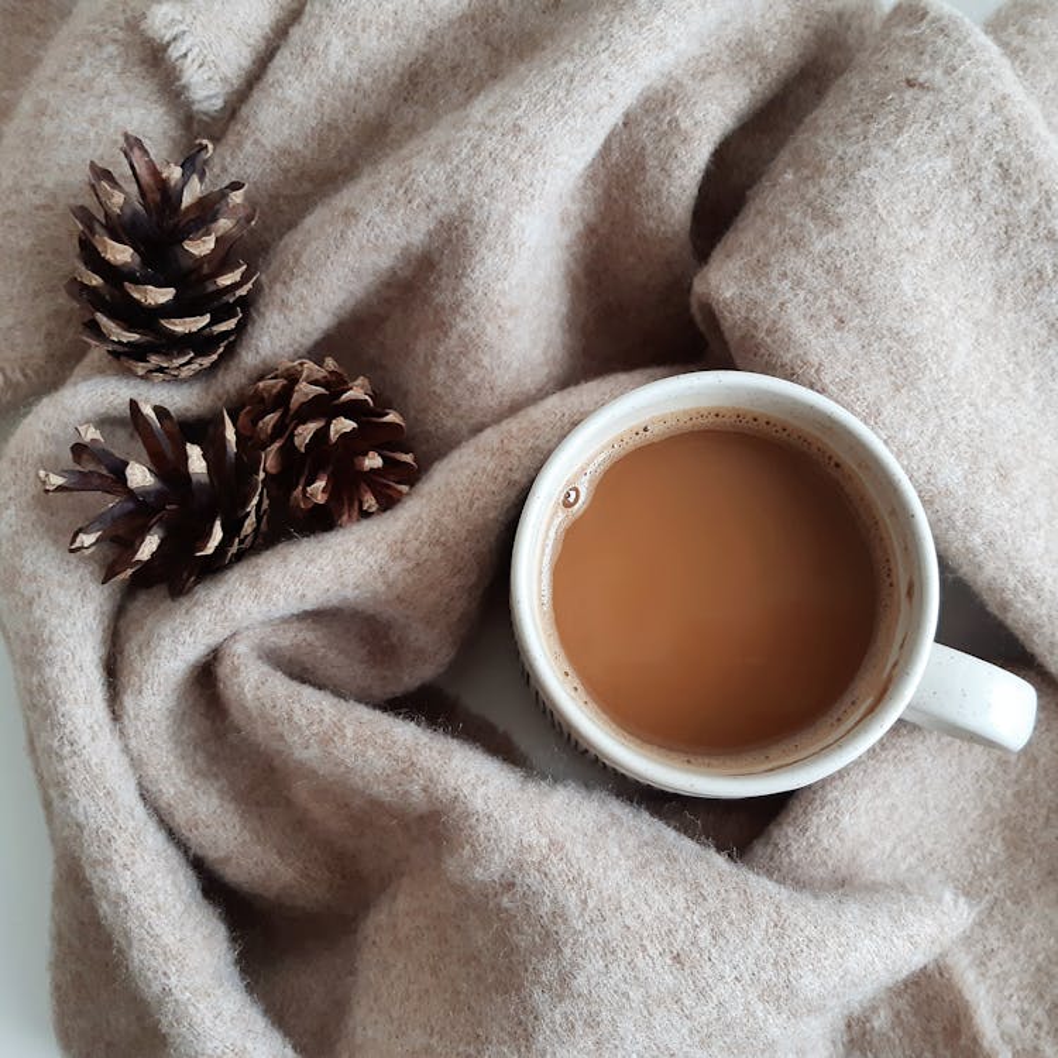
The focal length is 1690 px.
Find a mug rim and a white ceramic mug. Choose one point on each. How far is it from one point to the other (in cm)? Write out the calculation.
Mug rim: at (634, 752), depth ≈ 35.1 cm
White ceramic mug: at (913, 557), depth ≈ 35.5 cm
Offset across the image ≈ 7.1 cm
Depth offset = 35.5 − 35.1 = 0.4 cm
Total distance = √(offset across the image² + depth offset²) = √(7.1² + 0.4²) = 7.1 cm
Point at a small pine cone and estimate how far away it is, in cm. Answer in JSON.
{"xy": [162, 263], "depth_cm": 36.3}
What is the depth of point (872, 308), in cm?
36.6
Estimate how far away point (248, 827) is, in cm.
37.8
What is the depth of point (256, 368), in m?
0.381
